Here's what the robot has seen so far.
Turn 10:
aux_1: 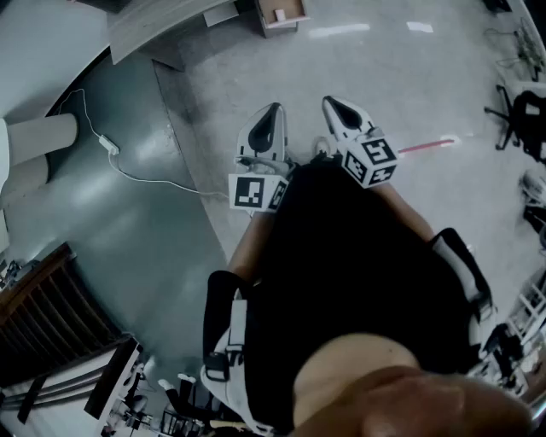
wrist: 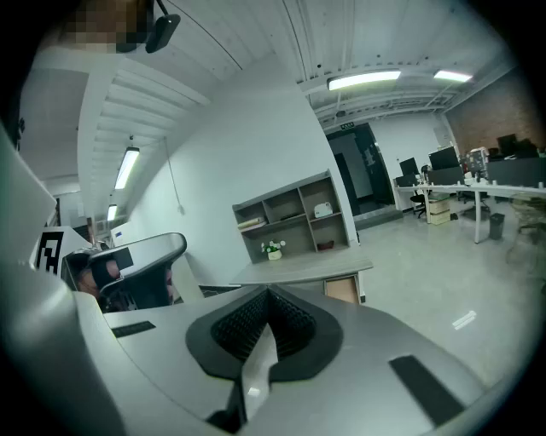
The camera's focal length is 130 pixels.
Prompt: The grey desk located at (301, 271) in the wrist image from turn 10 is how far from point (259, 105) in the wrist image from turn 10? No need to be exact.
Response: 1432 millimeters

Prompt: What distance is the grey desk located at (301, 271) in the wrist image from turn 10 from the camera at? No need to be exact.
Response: 766 millimeters

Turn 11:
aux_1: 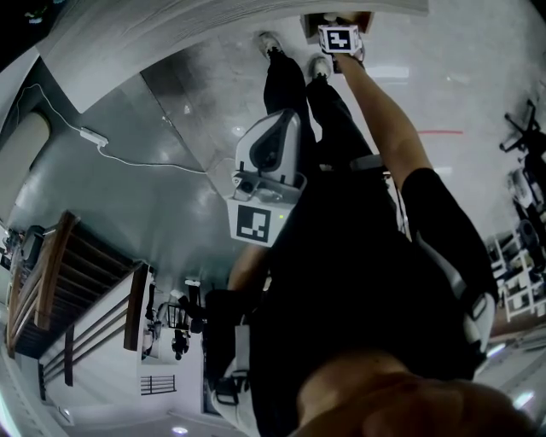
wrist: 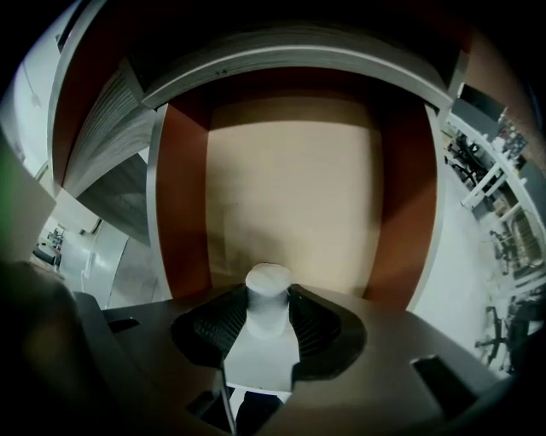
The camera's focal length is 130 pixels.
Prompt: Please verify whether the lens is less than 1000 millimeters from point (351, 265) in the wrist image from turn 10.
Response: yes

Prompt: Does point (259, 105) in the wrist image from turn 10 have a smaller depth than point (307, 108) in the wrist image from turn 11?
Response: no

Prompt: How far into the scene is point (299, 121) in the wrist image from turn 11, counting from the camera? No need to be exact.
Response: 84 millimeters

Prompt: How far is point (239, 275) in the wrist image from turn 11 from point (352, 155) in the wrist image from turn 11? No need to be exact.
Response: 139 millimeters

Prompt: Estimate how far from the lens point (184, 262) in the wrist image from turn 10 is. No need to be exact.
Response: 1370 millimeters

